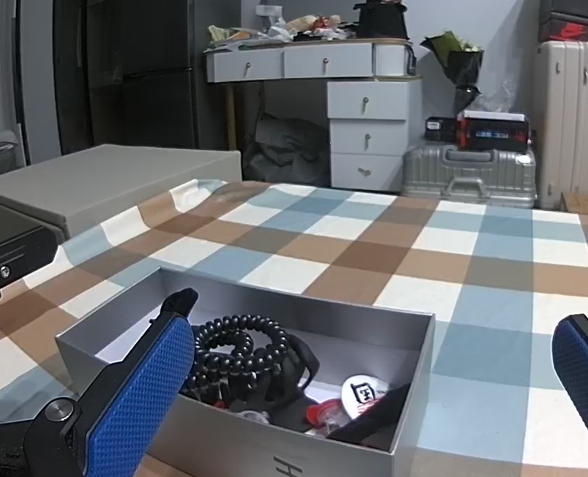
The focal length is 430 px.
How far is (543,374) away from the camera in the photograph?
0.233 metres

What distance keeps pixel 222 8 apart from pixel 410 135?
1236 millimetres

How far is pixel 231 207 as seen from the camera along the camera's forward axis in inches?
23.42

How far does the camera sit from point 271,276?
15.91 inches

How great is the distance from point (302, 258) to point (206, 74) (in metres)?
1.778

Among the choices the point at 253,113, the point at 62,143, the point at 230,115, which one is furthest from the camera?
the point at 62,143

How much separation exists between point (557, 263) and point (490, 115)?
1101mm

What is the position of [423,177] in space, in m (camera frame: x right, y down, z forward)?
(0.445, -0.208, 1.431)

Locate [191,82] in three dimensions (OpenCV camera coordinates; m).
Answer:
(-0.516, -0.729, 1.939)

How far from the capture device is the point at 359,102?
5.465 ft

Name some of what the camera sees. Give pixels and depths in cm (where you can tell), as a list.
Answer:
- white round badge (363, 393): 22.3 cm
- open grey box (287, 459): 15.3 cm
- black bead bracelet (242, 351)
- checked tablecloth (503, 264): 38.0 cm

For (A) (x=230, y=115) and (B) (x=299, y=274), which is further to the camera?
(A) (x=230, y=115)

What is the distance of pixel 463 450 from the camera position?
0.194 meters

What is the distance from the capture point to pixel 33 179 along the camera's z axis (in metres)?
0.644

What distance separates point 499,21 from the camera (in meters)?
1.675

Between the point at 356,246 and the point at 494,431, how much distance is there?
0.272 m

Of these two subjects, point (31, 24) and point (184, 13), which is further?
point (31, 24)

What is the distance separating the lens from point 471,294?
1.110ft
